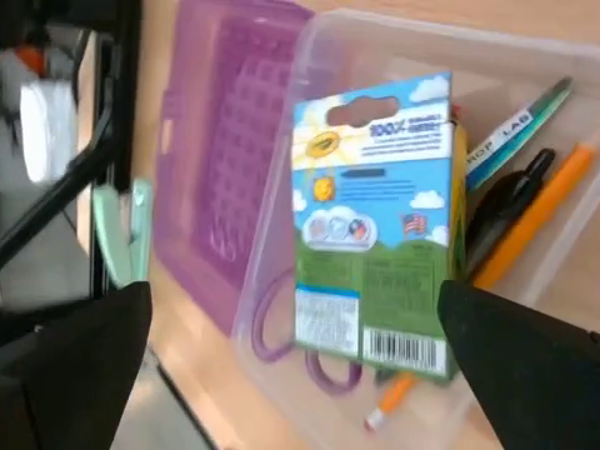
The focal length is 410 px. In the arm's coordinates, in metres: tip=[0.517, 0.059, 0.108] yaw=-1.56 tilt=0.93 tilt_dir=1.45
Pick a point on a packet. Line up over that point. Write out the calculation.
Packet: pixel (379, 225)
Going straight down, the gripper lands at: (430, 250)
Gap right in the image ≈ -0.020 m
Gap up in the image ≈ 0.005 m
Image right, in the arm's axes = (cos(yaw), sin(yaw)) = (cos(-1.56), sin(-1.56)) = (0.011, -1.000)
Image up, in the arm's axes = (-sin(yaw), cos(yaw)) = (1.000, 0.011)
Move = gap right × image right + gap up × image up = -0.020 × (0.011, -1.000) + 0.005 × (1.000, 0.011) = (0.005, 0.020) m
New position = tip + move = (0.517, 0.059) + (0.005, 0.020) = (0.522, 0.079) m
Distance to move = √(0.005² + 0.020²) = 0.021 m
Lined up before moving (within 0.02 m)? 0.021 ≥ 0.02, so no
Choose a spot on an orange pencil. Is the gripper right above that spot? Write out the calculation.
Orange pencil: pixel (556, 190)
Going straight down, the gripper lands at: (430, 250)
Gap right in the image ≈ 0.025 m
Gap up in the image ≈ 0.022 m
Image right, in the arm's axes = (cos(yaw), sin(yaw)) = (cos(-1.56), sin(-1.56)) = (0.011, -1.000)
Image up, in the arm's axes = (-sin(yaw), cos(yaw)) = (1.000, 0.011)
Move = gap right × image right + gap up × image up = 0.025 × (0.011, -1.000) + 0.022 × (1.000, 0.011) = (0.022, -0.025) m
New position = tip + move = (0.517, 0.059) + (0.022, -0.025) = (0.539, 0.034) m
Distance to move = √(0.022² + (-0.025)²) = 0.033 m
Lined up (within 0.02 m)? 0.033 ≥ 0.02, so no
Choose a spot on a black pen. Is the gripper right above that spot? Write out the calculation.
Black pen: pixel (504, 188)
Going straight down, the gripper lands at: (430, 250)
Gap right in the image ≈ 0.008 m
Gap up in the image ≈ 0.021 m
Image right, in the arm's axes = (cos(yaw), sin(yaw)) = (cos(-1.56), sin(-1.56)) = (0.011, -1.000)
Image up, in the arm's axes = (-sin(yaw), cos(yaw)) = (1.000, 0.011)
Move = gap right × image right + gap up × image up = 0.008 × (0.011, -1.000) + 0.021 × (1.000, 0.011) = (0.021, -0.008) m
New position = tip + move = (0.517, 0.059) + (0.021, -0.008) = (0.538, 0.051) m
Distance to move = √(0.021² + (-0.008)²) = 0.022 m
Lined up (within 0.02 m)? 0.022 ≥ 0.02, so no
